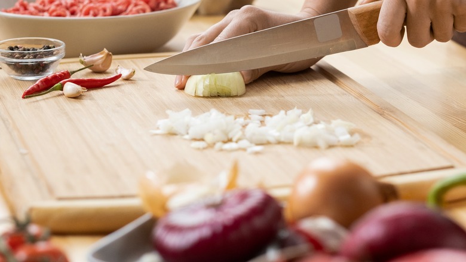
What is the depth value of the garlic clove at (98, 61) (cm)? Digits only.
=> 109.8
Tell which is farther away: the point at (42, 24) or the brown onion at (336, 191).
=> point at (42, 24)
checking depth order, the point at (379, 120) or the point at (166, 189) nearer the camera?
=> point at (166, 189)
